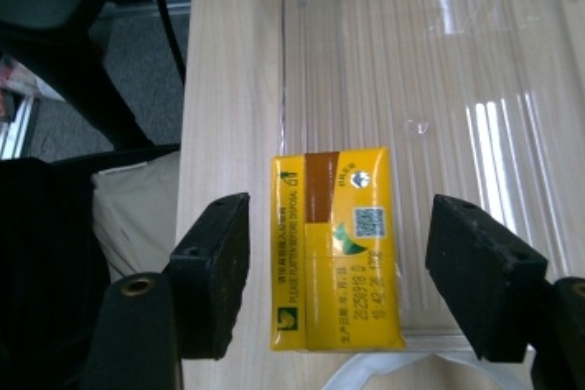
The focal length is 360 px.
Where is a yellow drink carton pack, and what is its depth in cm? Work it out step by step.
Pixel: (335, 313)
Edge pixels: (331, 153), (337, 349)
Size in the image = √((337 − 331)² + (349 − 153)²) = 196 px
Real size ≈ 6.0 cm
Distance from the camera = focal length × real size / size in the image = 360 × 6.0 / 196 = 11.0 cm
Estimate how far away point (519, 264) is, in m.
0.067
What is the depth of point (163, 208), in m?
0.332
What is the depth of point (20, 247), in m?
0.293
